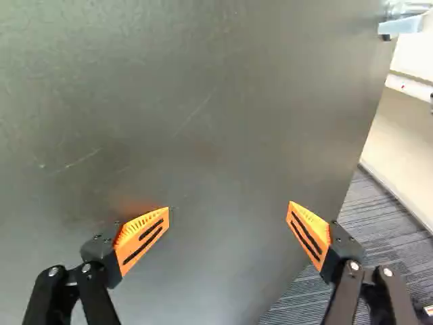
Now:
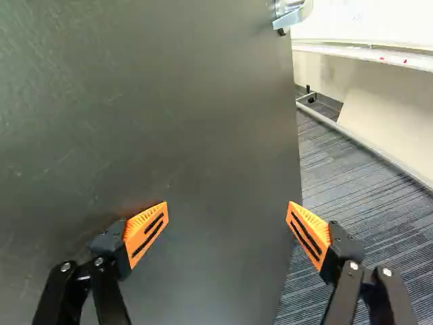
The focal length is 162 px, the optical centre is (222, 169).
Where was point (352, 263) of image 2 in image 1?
on the gripper
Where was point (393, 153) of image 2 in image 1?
[381, 172]
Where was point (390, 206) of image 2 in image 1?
[369, 220]
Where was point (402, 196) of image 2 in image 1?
[383, 214]
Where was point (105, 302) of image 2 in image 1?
on the gripper
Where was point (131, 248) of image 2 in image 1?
moved
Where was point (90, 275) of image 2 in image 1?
on the gripper
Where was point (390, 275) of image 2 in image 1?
on the gripper
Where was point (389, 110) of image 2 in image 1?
[384, 130]
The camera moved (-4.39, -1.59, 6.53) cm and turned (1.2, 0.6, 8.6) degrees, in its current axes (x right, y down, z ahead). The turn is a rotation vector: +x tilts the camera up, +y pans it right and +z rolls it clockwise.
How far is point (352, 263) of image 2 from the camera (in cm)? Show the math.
In image 1: it moves with the camera, so can't triangulate
Depth ≈ 10.3 cm
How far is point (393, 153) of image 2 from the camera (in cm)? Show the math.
In image 1: (381, 172)
Lens distortion: too large to triangulate
Depth ≈ 99.5 cm
